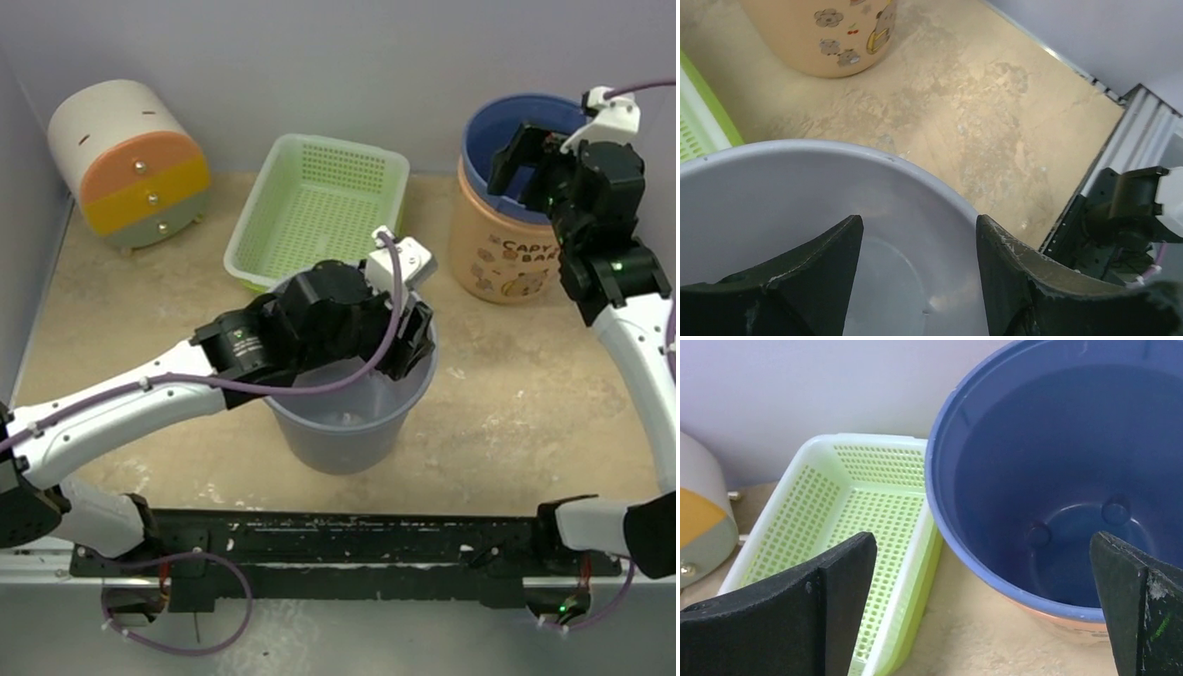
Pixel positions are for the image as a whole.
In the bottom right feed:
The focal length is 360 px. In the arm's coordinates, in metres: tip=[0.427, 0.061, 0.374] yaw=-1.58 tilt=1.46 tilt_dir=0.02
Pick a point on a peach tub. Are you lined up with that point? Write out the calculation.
Peach tub: at (1118, 463)
Going straight down, the gripper lands at: (1015, 592)
Offset right in the picture ≈ 0.104 m
Offset up in the picture ≈ 0.206 m
Picture right, in the arm's axes = (cos(yaw), sin(yaw)) = (cos(-1.58), sin(-1.58)) = (-0.009, -1.000)
Picture up, in the arm's axes = (-sin(yaw), cos(yaw)) = (1.000, -0.009)
Move = offset right · picture right + offset up · picture up = 0.104 · (-0.009, -1.000) + 0.206 · (1.000, -0.009) = (0.205, -0.106) m
Goal = tip + move = (0.427, 0.061) + (0.205, -0.106) = (0.632, -0.045) m
Length of the move = √(0.205² + (-0.106)²) = 0.231 m
Lined up (within 0.02 m)? 0.231 ≥ 0.02, so no
